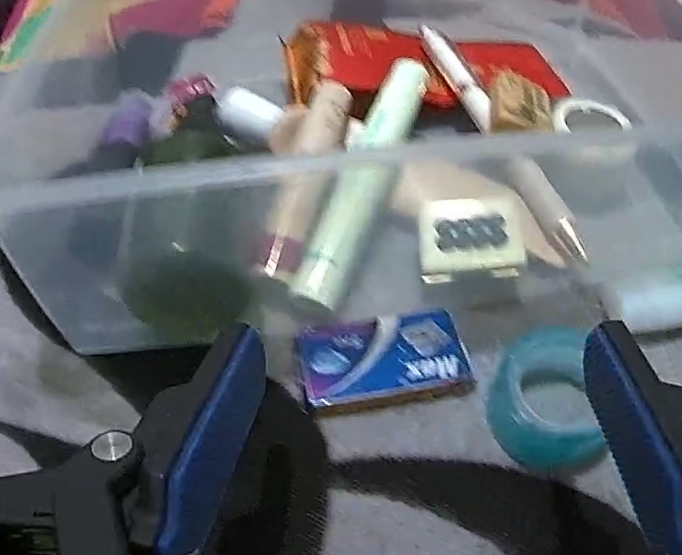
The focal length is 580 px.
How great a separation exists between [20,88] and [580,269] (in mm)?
187

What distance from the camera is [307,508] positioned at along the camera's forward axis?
0.480 ft

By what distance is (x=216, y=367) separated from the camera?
0.101 m

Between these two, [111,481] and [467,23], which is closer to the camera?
[111,481]

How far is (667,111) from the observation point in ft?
0.707

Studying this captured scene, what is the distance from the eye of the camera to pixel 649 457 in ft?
0.248

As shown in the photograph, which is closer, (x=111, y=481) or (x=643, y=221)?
(x=111, y=481)

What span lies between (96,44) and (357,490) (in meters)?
0.202

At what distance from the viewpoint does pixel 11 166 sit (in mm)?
142

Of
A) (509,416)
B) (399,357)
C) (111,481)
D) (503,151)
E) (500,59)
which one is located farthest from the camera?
(500,59)

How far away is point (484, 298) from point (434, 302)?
0.018 metres

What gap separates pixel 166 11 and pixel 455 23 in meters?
0.142

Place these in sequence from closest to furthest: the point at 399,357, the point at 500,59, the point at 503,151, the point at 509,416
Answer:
the point at 503,151 < the point at 509,416 < the point at 399,357 < the point at 500,59

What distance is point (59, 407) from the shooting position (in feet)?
0.533

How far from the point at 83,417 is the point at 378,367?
92mm

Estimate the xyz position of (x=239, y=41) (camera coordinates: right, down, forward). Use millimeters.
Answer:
(-50, -108, 252)

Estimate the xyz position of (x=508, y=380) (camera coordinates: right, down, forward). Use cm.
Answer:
(4.5, 2.9, 15.1)

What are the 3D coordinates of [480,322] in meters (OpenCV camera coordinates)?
(0.044, 0.015, 0.182)

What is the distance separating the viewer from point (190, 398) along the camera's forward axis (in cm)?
9.3

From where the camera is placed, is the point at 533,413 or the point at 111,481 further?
the point at 533,413

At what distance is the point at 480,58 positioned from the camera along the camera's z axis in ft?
0.840

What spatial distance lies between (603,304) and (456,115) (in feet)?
0.366

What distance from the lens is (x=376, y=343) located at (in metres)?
0.172
